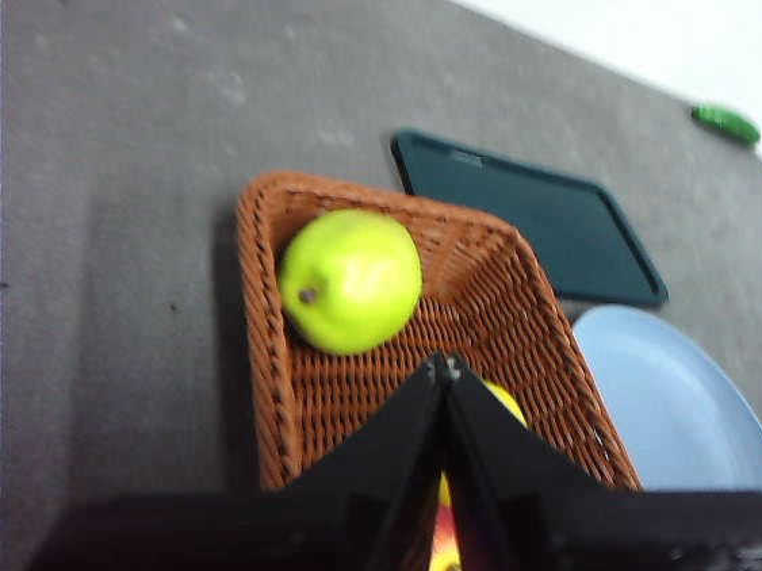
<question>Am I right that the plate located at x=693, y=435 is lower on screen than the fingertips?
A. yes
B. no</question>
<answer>A</answer>
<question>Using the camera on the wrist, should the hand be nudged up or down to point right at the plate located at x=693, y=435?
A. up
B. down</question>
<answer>B</answer>
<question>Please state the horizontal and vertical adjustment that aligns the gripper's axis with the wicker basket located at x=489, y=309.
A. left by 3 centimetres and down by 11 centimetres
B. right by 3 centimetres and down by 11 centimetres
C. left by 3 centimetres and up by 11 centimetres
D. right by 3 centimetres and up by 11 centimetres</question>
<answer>B</answer>
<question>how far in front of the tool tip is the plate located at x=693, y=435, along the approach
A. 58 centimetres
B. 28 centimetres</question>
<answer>B</answer>
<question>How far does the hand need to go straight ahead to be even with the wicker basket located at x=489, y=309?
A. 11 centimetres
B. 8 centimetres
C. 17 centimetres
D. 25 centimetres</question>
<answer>D</answer>
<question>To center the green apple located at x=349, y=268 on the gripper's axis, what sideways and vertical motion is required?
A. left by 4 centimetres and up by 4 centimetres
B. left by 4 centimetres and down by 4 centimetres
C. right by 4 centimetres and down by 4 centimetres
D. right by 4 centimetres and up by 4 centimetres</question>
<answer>B</answer>
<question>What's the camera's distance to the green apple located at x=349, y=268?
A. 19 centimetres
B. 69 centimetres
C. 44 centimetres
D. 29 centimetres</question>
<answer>D</answer>
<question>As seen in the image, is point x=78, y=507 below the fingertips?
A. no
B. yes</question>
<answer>B</answer>
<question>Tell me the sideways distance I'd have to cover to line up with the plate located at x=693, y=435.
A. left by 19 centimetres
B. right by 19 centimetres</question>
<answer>B</answer>
